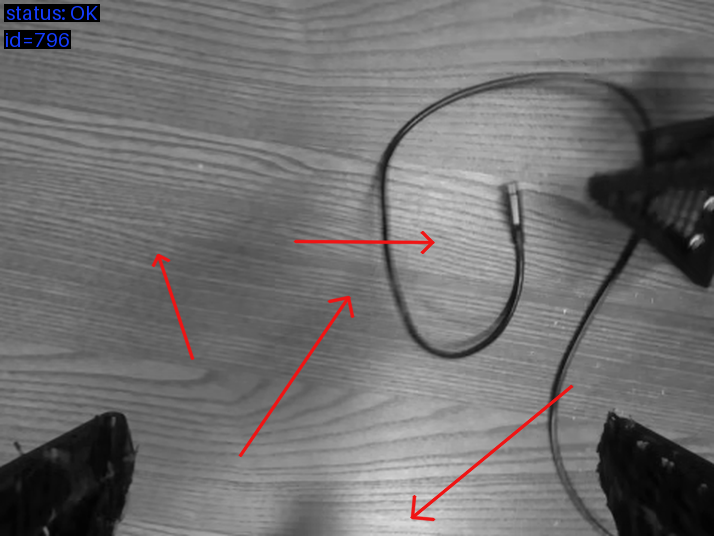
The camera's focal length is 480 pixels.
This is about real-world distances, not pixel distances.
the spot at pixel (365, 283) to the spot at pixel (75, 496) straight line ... 26.4 cm
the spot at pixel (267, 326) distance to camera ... 34.0 cm
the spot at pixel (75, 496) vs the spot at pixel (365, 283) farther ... The spot at pixel (365, 283)
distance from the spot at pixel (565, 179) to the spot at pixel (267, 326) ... 23.2 cm
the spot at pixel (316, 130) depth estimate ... 32.8 cm
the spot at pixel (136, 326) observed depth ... 34.0 cm
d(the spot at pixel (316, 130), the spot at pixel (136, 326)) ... 18.4 cm
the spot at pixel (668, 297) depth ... 34.0 cm
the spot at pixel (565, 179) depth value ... 33.2 cm
